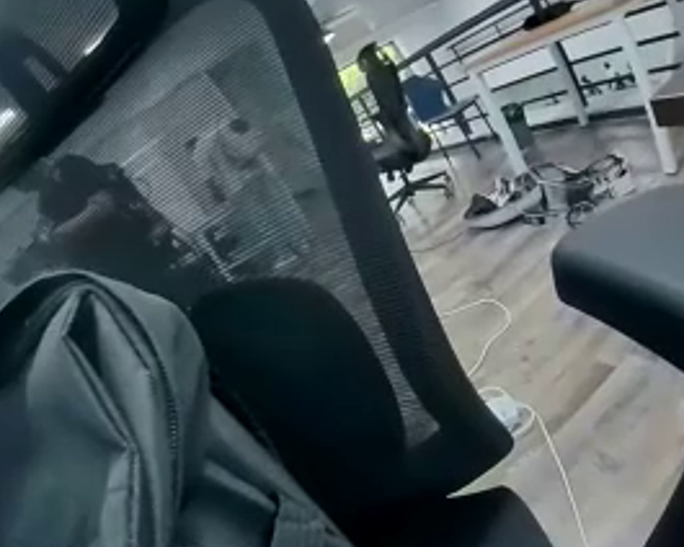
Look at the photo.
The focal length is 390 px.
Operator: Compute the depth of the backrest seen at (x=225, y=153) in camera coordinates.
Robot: 13.2 in
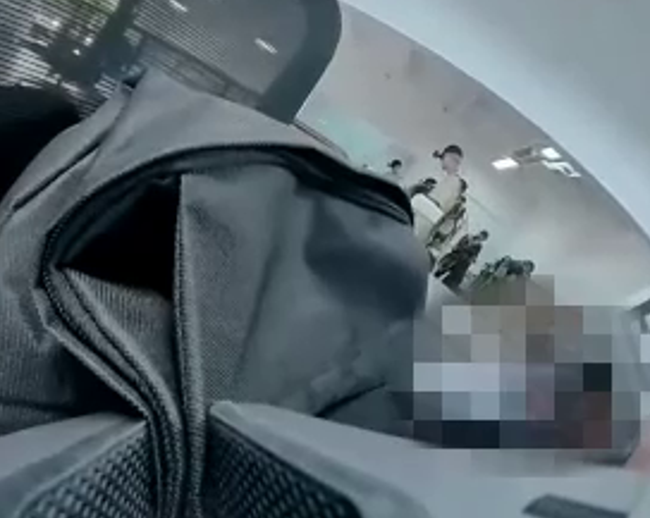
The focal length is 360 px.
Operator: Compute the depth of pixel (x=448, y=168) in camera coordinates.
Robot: 205.1 in
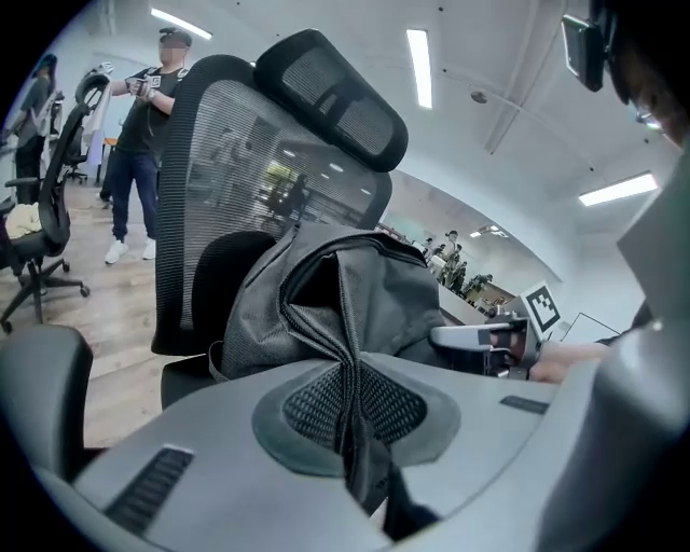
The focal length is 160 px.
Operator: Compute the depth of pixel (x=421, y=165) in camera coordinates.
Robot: 104.1 in
